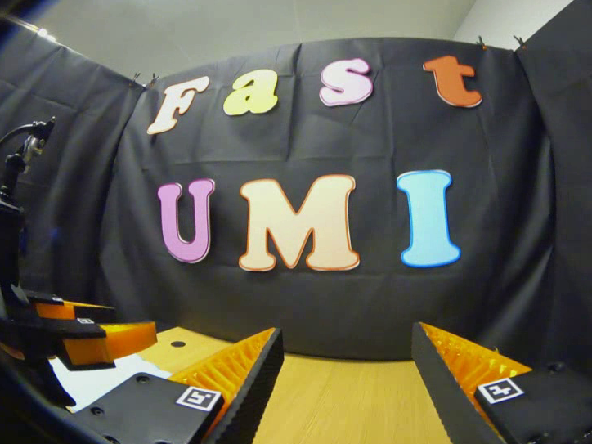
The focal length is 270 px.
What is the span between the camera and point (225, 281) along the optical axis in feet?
2.600

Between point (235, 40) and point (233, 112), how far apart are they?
1972 mm

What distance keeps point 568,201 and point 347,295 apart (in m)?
0.767

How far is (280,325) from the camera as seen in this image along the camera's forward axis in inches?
29.10

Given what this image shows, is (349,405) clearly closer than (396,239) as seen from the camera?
Yes

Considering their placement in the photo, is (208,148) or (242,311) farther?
(208,148)

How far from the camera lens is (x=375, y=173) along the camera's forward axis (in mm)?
703

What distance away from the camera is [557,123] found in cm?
46.1

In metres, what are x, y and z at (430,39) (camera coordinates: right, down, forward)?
(0.506, -0.862, 0.717)

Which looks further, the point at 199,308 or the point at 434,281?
the point at 199,308

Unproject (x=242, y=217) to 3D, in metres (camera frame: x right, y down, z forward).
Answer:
(-0.166, -0.013, 0.792)

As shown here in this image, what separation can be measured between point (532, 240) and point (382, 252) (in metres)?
0.477

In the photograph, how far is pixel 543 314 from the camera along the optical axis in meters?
0.502

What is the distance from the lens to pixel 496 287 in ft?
1.860

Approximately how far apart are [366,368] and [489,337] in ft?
1.302

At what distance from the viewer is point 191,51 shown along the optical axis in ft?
6.826

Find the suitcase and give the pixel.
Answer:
(92, 380)

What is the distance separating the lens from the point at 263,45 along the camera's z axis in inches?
81.96
